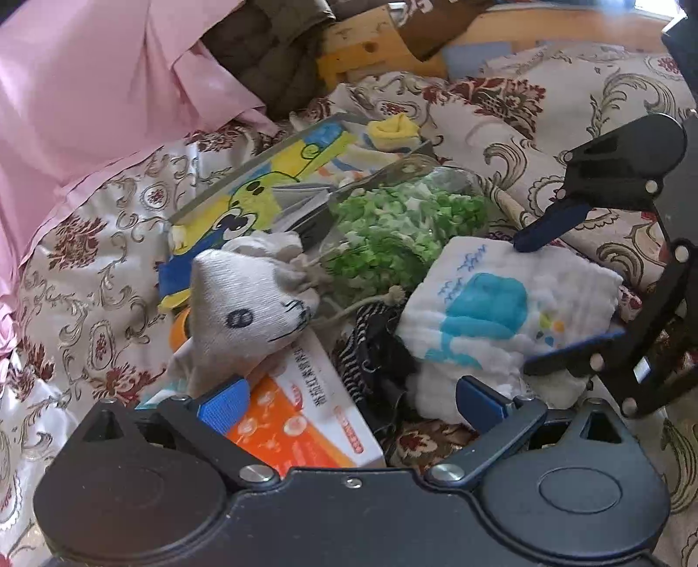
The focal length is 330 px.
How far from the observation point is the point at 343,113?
0.497 meters

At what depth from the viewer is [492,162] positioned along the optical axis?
0.285 meters

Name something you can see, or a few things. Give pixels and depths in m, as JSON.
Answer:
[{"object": "floral quilt", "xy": [87, 271], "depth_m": 0.425}, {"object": "yellow sock", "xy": [393, 131], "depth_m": 0.369}, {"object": "dark jacket", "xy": [271, 52], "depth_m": 0.597}, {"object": "black striped cloth", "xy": [371, 358], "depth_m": 0.179}, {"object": "cartoon-printed flat pack", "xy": [262, 188], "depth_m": 0.480}]

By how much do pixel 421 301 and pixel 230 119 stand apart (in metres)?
0.705

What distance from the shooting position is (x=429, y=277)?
0.193 meters

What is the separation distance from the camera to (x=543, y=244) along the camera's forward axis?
6.96 inches

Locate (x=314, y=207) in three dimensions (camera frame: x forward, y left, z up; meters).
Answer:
(0.321, 0.039, 0.095)

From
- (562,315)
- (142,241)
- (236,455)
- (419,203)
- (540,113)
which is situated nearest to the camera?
(236,455)

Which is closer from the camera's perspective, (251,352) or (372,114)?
(251,352)

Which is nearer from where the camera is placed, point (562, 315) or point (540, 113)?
point (562, 315)

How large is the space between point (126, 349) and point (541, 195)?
0.499 metres

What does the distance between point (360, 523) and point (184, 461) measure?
3.9 cm

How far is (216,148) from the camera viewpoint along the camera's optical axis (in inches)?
22.45

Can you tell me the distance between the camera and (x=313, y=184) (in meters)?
0.344

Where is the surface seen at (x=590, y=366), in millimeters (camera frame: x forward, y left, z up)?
(123, -112, -31)

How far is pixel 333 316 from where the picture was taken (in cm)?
25.2

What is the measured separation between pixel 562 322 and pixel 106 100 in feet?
3.744

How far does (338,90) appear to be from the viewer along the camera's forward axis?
538mm
